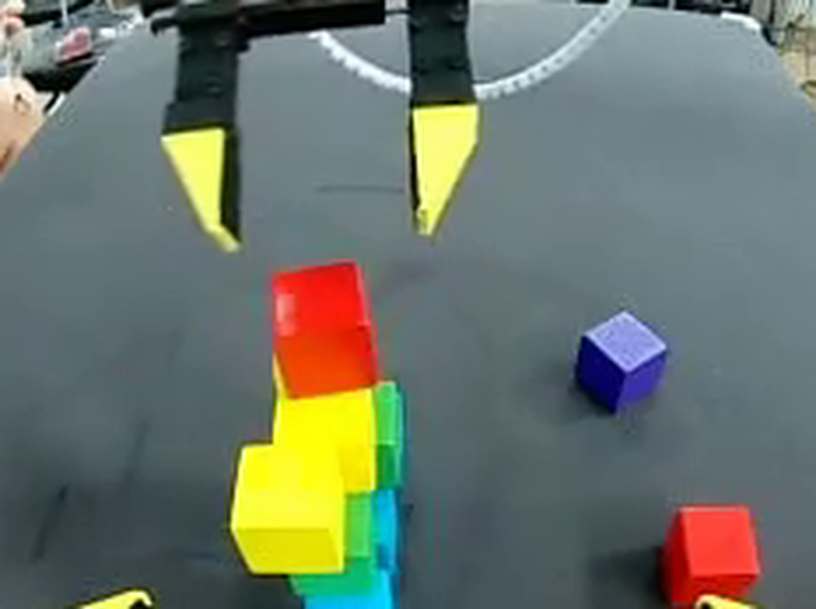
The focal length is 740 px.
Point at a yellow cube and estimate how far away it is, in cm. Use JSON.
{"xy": [288, 505], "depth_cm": 21.3}
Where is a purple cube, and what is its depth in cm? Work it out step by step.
Position in the image: (621, 358)
Opposite edges: (589, 392), (651, 331)
Size in the image = √((651 − 589)² + (392 − 331)²) = 87 px
Physical size ≈ 4.2 cm
Depth = focal length × physical size ÷ size in the image = 740 × 4.2 ÷ 87 = 35.7 cm
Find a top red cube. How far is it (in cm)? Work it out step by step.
Position in the image: (327, 348)
Opposite edges: (311, 270), (332, 395)
Size in the image = √((332 − 311)² + (395 − 270)²) = 127 px
Physical size ≈ 4.1 cm
Depth = focal length × physical size ÷ size in the image = 740 × 4.1 ÷ 127 = 23.9 cm
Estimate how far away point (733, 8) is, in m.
2.31
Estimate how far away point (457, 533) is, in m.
0.30
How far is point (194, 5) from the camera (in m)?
0.24
